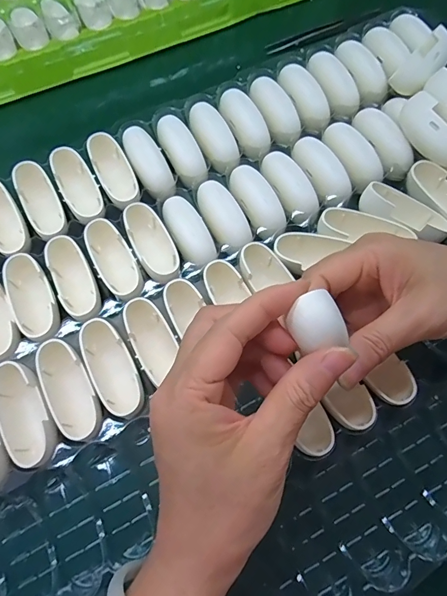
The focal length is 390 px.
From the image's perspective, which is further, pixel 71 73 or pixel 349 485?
pixel 71 73

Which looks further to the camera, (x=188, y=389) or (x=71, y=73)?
(x=71, y=73)

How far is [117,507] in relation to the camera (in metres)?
0.251

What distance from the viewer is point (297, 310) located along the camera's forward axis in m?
0.174

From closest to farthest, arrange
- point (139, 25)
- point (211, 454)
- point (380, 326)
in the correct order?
point (211, 454)
point (380, 326)
point (139, 25)

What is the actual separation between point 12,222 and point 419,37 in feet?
1.302

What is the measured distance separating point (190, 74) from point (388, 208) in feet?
0.965

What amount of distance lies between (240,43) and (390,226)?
0.968 ft

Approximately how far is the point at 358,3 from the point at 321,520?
53.6 centimetres

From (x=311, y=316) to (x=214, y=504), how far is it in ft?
0.284

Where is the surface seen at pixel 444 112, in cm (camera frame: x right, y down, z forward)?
(17.1, -14.3, 30.4)

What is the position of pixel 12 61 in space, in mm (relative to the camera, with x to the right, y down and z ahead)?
(-189, -212, 353)

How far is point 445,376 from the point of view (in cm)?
26.9

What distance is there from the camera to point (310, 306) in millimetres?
172

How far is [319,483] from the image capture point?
0.839ft

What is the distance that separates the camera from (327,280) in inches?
8.07

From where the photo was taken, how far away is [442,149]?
30.2 centimetres

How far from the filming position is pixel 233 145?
0.340 metres

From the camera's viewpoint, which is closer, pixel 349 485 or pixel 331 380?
pixel 331 380

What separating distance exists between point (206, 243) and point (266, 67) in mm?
190

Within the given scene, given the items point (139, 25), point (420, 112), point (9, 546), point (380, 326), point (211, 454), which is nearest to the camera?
point (211, 454)

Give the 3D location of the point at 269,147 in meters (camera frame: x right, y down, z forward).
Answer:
(0.040, -0.131, 0.342)

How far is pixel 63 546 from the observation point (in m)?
0.243
